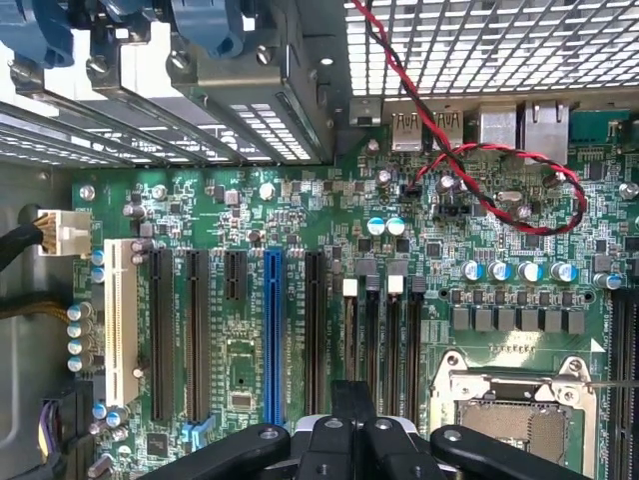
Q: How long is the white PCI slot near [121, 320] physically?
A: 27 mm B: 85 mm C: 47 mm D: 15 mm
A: B
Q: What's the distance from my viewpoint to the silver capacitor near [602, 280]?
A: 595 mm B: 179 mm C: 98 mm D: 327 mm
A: B
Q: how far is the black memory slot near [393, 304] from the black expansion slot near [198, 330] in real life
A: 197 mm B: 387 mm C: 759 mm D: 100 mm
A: D
